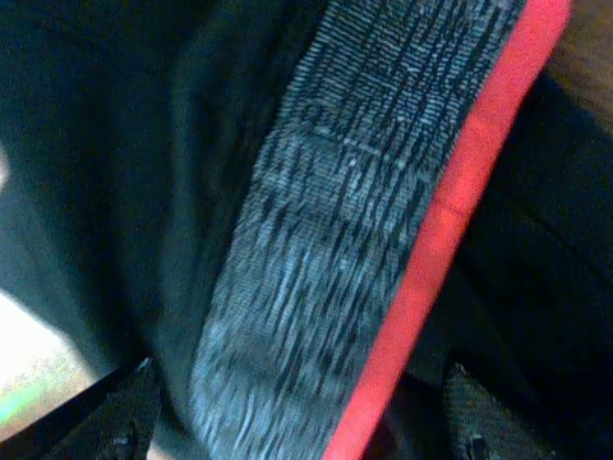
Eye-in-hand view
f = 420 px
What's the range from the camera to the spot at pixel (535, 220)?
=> I'd say 0.105 meters.
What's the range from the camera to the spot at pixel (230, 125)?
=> I'd say 0.106 meters.
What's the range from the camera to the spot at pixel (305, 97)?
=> I'd say 0.097 meters.
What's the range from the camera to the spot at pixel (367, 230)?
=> I'd say 0.096 meters.
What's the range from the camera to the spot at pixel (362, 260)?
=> I'd say 0.097 meters.
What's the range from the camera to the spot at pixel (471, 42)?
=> I'd say 0.090 meters.
